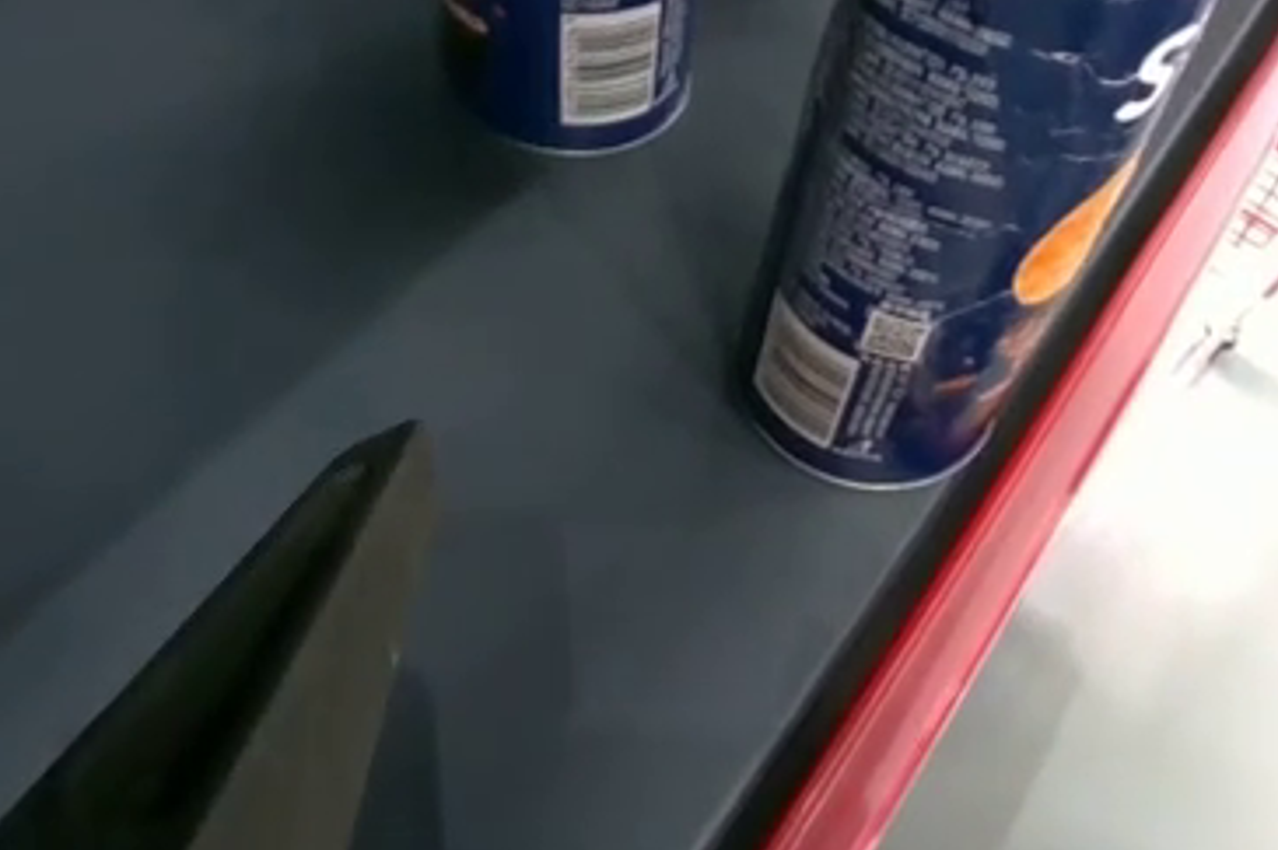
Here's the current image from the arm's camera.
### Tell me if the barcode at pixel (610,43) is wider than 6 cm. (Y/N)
N.

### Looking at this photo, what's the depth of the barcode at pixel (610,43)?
28 cm.

